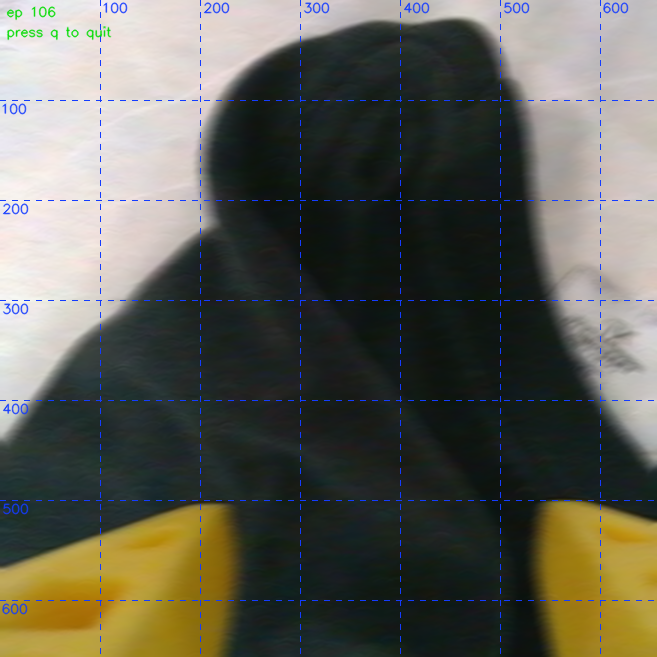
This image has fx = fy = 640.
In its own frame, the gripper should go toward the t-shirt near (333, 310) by 1.0 cm to the left and 1.4 cm up.
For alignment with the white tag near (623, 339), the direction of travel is right.
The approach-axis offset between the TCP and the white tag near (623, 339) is 4.6 cm.
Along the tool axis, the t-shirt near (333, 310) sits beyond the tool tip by 4.3 cm.
